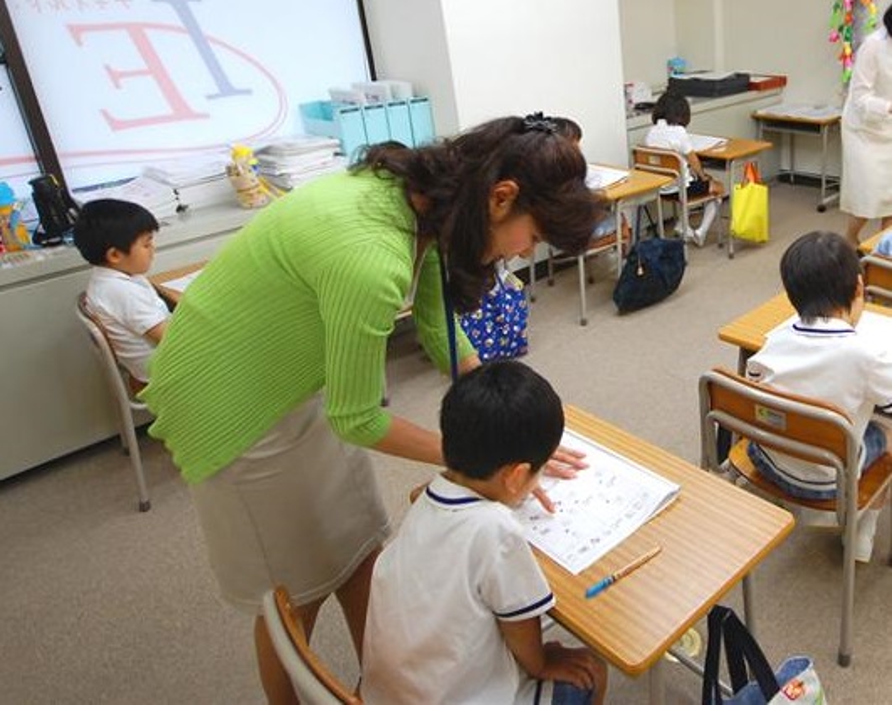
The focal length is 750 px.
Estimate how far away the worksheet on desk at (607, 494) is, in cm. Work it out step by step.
Edges: (625, 457), (559, 566)
Real size parallel to the image plane ≈ 21.5 cm
Apparent size = sqrt((625 - 559)^2 + (566 - 457)^2) = 127 px
Distance from the camera = focal length * real size / apparent size = 750 * 21.5 / 127 = 127.0 cm
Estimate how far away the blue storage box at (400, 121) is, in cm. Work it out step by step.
Edges: (402, 101), (409, 146)
Real size parallel to the image plane ≈ 22.8 cm
Apparent size = sqrt((409 - 402)^2 + (146 - 101)^2) = 46 px
Distance from the camera = focal length * real size / apparent size = 750 * 22.8 / 46 = 371.7 cm
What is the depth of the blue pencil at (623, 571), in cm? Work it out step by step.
Edges: (585, 597), (659, 547)
Real size parallel to the image plane ≈ 13.5 cm
Apparent size = sqrt((659 - 585)^2 + (597 - 547)^2) = 89 px
Distance from the camera = focal length * real size / apparent size = 750 * 13.5 / 89 = 113.8 cm
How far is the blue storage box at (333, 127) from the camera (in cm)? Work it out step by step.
Edges: (300, 104), (367, 144)
Real size parallel to the image plane ≈ 37.8 cm
Apparent size = sqrt((367 - 300)^2 + (144 - 104)^2) = 78 px
Distance from the camera = focal length * real size / apparent size = 750 * 37.8 / 78 = 363.5 cm
